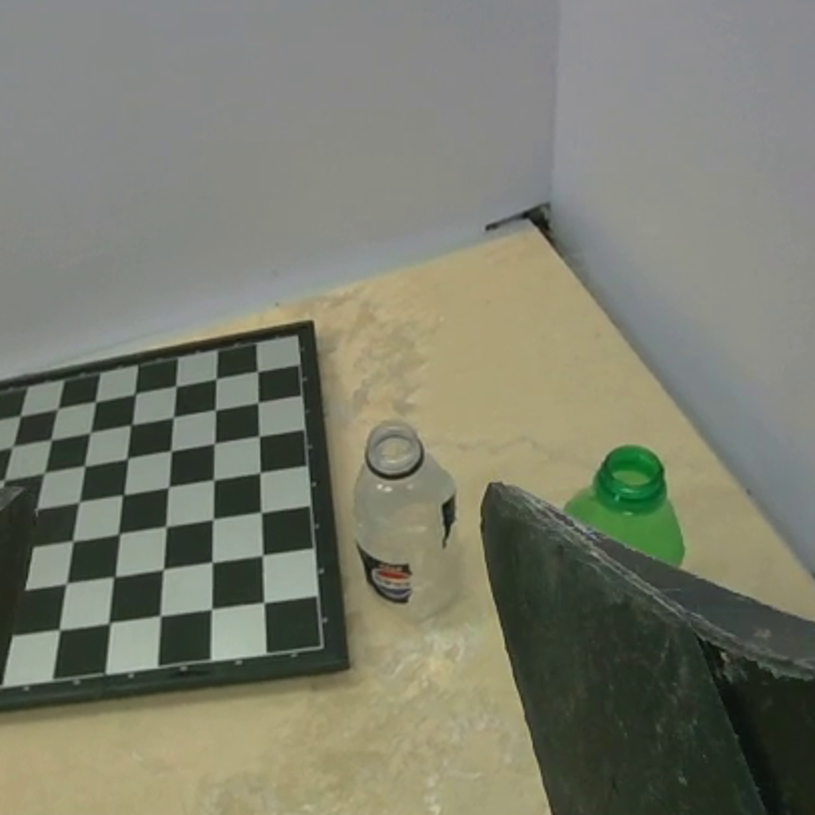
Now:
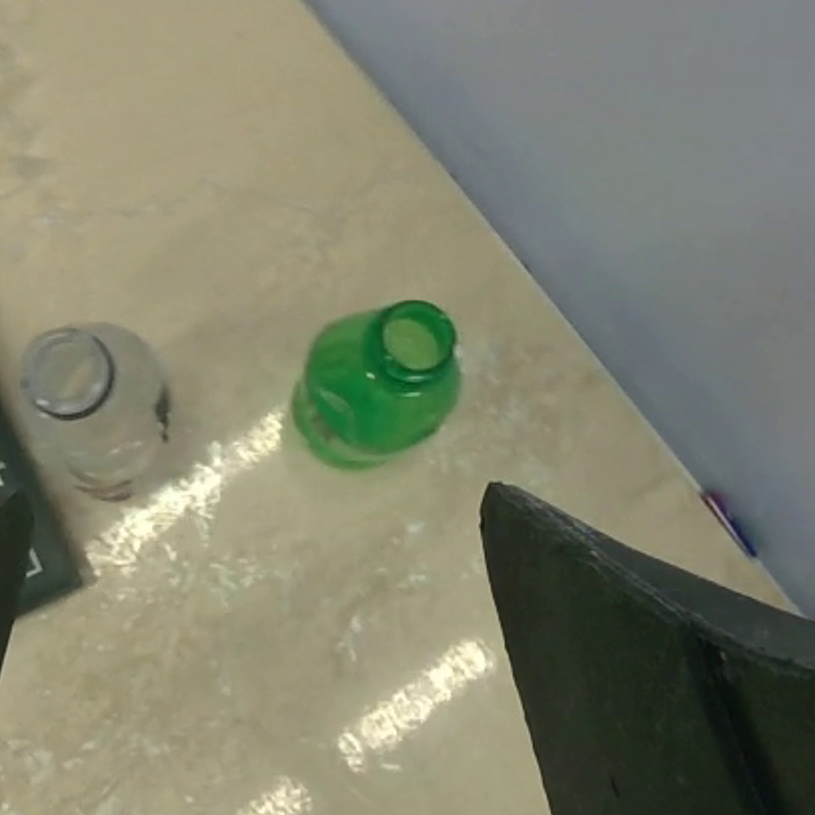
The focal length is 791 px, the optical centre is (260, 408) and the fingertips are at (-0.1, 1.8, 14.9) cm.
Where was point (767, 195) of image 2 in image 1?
out of view
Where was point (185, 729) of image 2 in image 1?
out of view
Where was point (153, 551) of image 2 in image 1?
[411, 675]
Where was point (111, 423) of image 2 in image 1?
[410, 499]
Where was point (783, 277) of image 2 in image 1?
out of view
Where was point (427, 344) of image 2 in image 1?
[640, 475]
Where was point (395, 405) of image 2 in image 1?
[611, 519]
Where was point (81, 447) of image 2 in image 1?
[384, 514]
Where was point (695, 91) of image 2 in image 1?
out of view
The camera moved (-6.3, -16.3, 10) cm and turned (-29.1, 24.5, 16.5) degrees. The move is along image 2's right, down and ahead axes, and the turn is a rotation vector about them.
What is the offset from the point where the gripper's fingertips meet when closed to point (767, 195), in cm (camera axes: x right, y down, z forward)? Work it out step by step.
Match in image 1: out of view, so can't triangulate
Depth by eye ≈ 28.9 cm
Right of the camera ≈ 18.8 cm
Down from the camera ≈ -7.9 cm
From the fingertips = (right, down, depth) − fingertips = (18.8, -7.9, 28.9) − (-0.1, 1.8, 14.9) = (18.9, -9.7, 14.0) cm
Would closing now pinch that exact spot? no
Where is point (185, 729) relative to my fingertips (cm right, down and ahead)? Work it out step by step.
Match in image 1: out of view, so can't triangulate
Depth by eye ≈ 37.9 cm
Right of the camera = (x − centre x) × depth ÷ focal length = (185 − 260) × 37.9 ÷ 791 = -3.6 cm
Down from the camera = (y − centre y) × depth ÷ focal length = (729 − 408) × 37.9 ÷ 791 = 15.4 cm
From the fingertips = (right, down, depth) − fingertips = (-3.6, 15.4, 37.9) − (-0.1, 1.8, 14.9) = (-3.5, 13.6, 23.0) cm
Would closing now pinch that exact spot? no
